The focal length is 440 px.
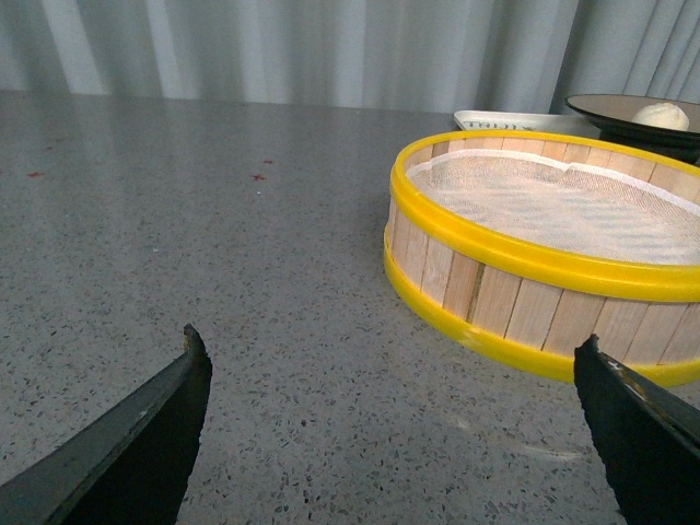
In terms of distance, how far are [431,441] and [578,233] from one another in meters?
0.19

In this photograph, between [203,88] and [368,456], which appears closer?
[368,456]

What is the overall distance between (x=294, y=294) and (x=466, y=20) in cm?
57.3

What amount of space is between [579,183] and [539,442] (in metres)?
0.25

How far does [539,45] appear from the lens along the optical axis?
2.164ft

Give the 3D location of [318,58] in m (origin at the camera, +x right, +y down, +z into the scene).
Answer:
(-0.050, -0.341, 0.704)

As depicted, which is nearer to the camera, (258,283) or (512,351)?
(512,351)

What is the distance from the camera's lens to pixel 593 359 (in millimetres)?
93

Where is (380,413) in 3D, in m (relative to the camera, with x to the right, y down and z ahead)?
(0.014, 0.064, 0.193)

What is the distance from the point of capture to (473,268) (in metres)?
0.21

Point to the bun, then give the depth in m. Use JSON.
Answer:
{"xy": [662, 115], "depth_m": 0.437}

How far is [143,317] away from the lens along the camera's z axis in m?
0.24

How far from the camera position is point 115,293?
10.16 inches

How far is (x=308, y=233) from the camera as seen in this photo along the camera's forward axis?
33.5 centimetres

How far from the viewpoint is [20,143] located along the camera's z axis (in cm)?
49.2

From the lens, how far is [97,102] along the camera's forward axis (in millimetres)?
687

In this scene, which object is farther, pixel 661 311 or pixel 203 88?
pixel 203 88

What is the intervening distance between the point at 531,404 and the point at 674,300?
0.246ft
